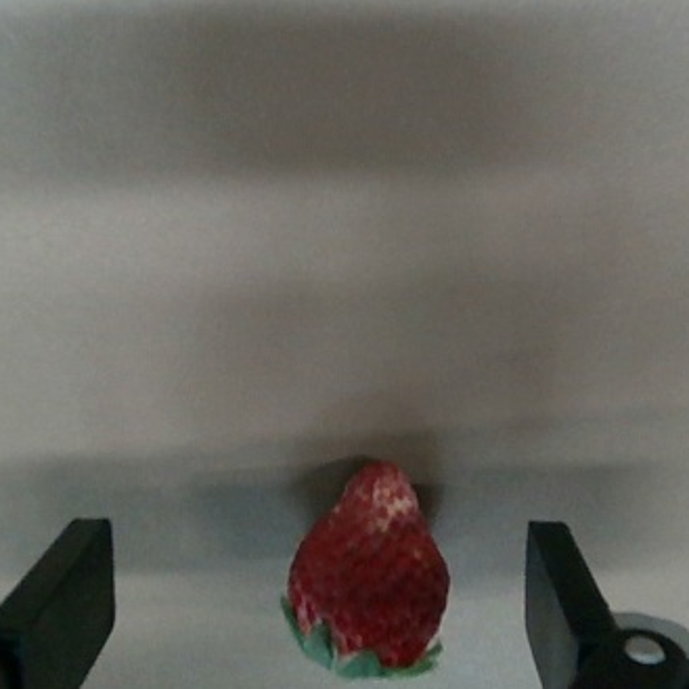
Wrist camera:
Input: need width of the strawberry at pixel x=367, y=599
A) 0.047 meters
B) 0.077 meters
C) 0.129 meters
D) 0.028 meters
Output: D
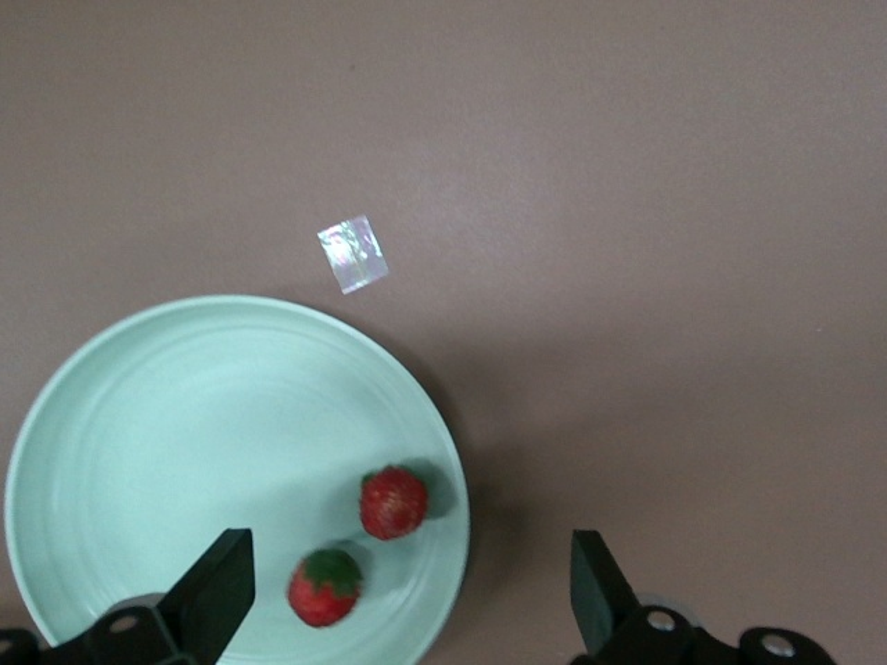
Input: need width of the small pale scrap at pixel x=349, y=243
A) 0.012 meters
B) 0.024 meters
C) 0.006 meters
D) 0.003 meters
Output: B
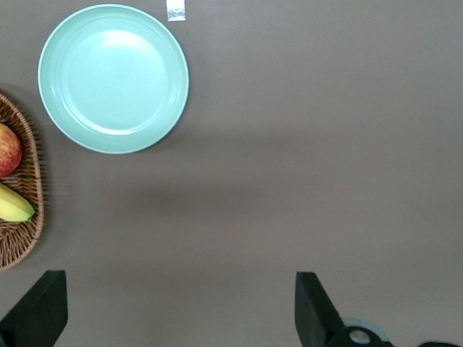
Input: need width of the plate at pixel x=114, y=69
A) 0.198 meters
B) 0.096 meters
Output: A
